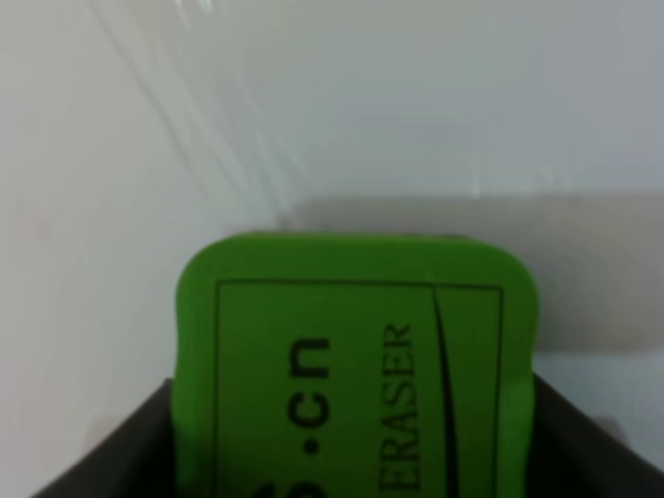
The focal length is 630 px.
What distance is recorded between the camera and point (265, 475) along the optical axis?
90 millimetres

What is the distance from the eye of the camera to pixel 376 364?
3.53 inches

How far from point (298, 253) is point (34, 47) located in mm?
73

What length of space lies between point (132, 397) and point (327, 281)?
0.062 m

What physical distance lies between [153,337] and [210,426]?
1.68 inches

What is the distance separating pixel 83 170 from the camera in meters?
0.125

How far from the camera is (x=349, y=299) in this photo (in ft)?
0.293

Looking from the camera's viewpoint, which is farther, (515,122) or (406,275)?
(515,122)

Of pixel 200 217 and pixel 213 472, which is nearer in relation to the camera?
pixel 213 472

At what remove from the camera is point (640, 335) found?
0.119 meters

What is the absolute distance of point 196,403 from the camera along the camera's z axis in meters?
0.090

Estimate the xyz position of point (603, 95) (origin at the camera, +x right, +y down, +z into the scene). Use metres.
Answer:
(0.048, -0.028, 0.115)

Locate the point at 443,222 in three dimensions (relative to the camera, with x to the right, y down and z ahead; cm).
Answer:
(2.1, -0.5, 11.9)

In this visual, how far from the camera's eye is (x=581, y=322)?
0.392 feet

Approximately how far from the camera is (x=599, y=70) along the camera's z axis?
0.114m

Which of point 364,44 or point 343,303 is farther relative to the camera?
point 364,44

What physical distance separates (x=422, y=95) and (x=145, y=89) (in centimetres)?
5.3

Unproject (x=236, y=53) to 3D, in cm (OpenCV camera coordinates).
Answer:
(-1.8, -3.7, 11.9)

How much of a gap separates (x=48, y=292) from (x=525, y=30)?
104 mm

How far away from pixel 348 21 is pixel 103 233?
63 mm

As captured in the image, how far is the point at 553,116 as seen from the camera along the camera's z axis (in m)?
0.116
